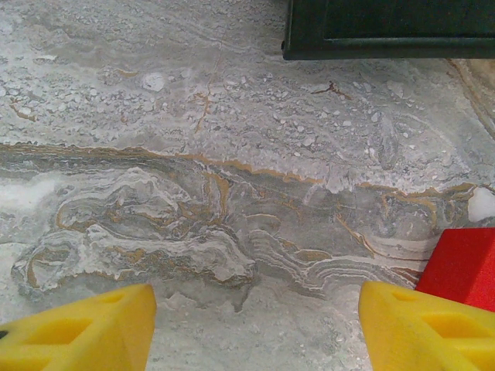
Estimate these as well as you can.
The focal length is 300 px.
How far would the fingers have to move in a straight line to touch the red lego? Answer: The gap is 9.2 cm.
